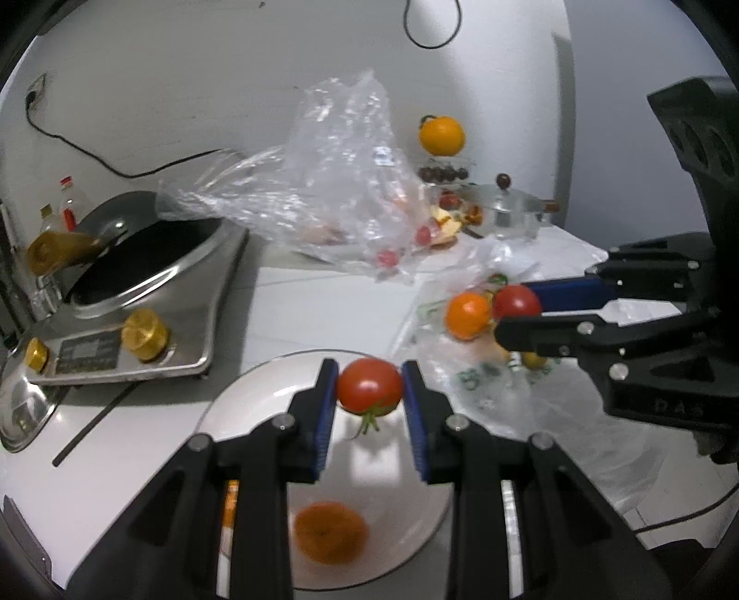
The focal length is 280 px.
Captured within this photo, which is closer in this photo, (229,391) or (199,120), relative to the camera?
(229,391)

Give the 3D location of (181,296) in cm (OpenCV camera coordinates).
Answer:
(-17.2, -0.2, 22.2)

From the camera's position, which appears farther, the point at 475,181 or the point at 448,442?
the point at 475,181

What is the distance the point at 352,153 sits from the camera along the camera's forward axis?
0.313 metres

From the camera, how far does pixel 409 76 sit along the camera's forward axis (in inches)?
19.82

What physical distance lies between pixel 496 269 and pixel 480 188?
0.858 feet

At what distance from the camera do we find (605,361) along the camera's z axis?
0.072m

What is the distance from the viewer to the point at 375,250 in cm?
36.4

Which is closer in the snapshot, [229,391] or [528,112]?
[229,391]

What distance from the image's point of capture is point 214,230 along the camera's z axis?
0.317 m

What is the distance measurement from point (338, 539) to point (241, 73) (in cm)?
70.3

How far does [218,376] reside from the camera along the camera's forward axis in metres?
0.244

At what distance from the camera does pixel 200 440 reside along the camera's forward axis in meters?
0.063

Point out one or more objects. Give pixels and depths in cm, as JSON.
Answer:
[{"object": "plate", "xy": [259, 393], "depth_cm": 20.2}]

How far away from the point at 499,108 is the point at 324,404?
0.848 m

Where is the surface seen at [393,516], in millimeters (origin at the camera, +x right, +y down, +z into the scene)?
(16, 132, 133)

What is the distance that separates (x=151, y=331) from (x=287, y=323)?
6.26 inches

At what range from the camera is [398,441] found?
0.180m
